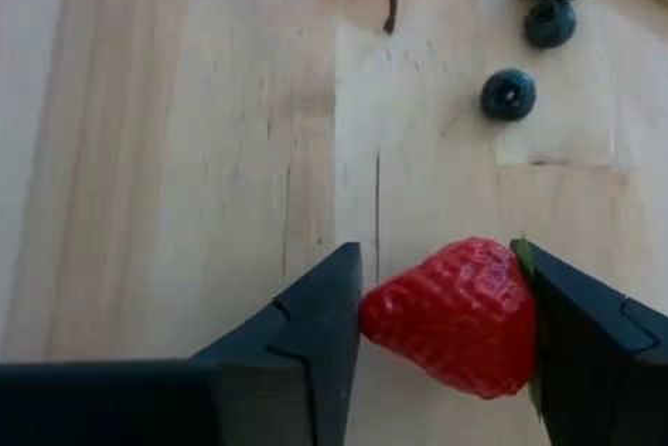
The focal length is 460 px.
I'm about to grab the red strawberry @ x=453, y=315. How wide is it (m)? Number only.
0.034
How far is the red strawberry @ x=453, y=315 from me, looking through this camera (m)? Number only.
0.086
